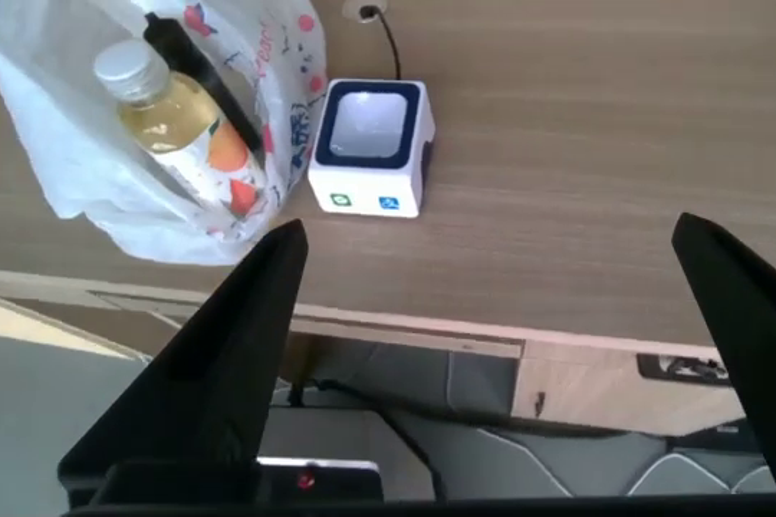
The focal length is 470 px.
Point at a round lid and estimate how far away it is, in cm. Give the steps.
Position in the image: (131, 69)
Edge pixels: (110, 91), (153, 49)
Apparent size = sqrt((153 - 110)**2 + (91 - 49)**2) = 60 px
Actual size ~ 3.9 cm
Depth = focal length * actual size / apparent size = 470 * 3.9 / 60 = 30.6 cm
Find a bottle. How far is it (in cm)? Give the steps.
Position in the image: (173, 119)
Edge pixels: (151, 155), (212, 97)
Apparent size = sqrt((212 - 151)**2 + (155 - 97)**2) = 84 px
Actual size ~ 6.0 cm
Depth = focal length * actual size / apparent size = 470 * 6.0 / 84 = 33.6 cm
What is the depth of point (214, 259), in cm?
42.4
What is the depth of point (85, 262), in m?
0.445
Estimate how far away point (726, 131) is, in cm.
45.6
